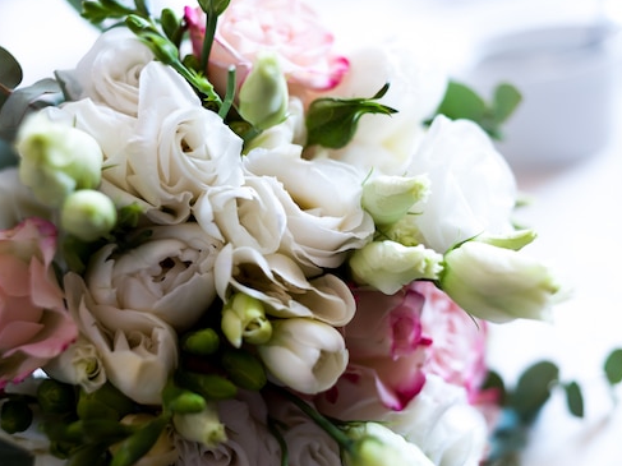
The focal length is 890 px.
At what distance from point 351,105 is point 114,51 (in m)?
0.11

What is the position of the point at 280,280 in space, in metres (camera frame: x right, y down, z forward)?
(-0.01, 0.02, 0.36)

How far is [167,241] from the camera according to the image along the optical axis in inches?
14.1

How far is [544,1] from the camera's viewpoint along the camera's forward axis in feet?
3.76

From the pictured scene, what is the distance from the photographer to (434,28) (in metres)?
1.12

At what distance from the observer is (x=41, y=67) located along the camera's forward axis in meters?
1.14

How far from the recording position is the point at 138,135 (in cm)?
35

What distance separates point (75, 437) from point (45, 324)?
0.05 metres

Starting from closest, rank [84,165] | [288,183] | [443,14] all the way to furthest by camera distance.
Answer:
[84,165]
[288,183]
[443,14]

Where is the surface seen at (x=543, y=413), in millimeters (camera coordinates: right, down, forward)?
(150, 116, 577)

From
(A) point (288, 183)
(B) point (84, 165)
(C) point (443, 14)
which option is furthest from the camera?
(C) point (443, 14)

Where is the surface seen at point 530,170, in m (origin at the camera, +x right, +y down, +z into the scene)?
(0.20, -0.06, 0.80)

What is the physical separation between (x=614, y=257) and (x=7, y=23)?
38.8 inches

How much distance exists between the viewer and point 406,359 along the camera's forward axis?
1.31ft

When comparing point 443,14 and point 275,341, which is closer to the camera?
point 275,341

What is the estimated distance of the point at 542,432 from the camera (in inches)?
22.2

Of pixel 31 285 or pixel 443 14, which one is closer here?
pixel 31 285

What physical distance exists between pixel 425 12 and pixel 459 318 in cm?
78

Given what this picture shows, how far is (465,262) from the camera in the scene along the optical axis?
352 millimetres

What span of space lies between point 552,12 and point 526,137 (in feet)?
1.28

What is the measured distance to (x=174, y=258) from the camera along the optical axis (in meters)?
0.36

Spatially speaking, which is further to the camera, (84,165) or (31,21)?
(31,21)

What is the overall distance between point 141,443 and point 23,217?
16cm
